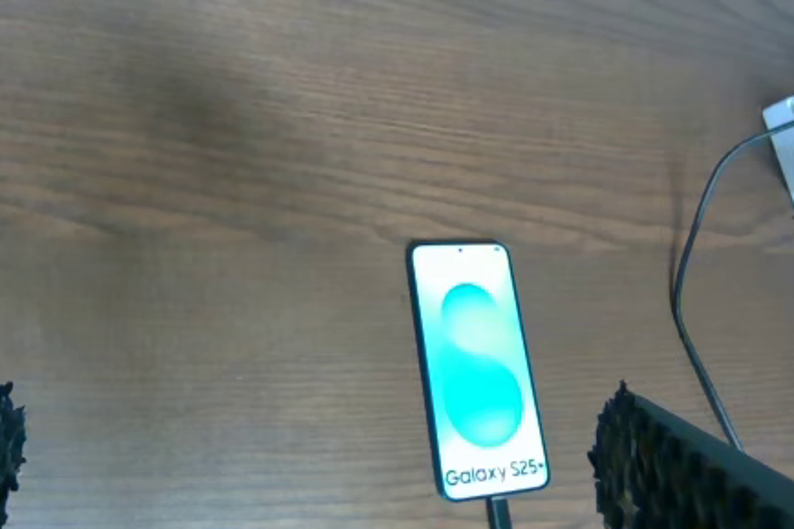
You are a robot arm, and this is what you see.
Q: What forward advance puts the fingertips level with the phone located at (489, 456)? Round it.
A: Looks like 19 cm.
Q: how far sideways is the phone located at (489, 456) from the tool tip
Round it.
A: Should be 11 cm to the right.
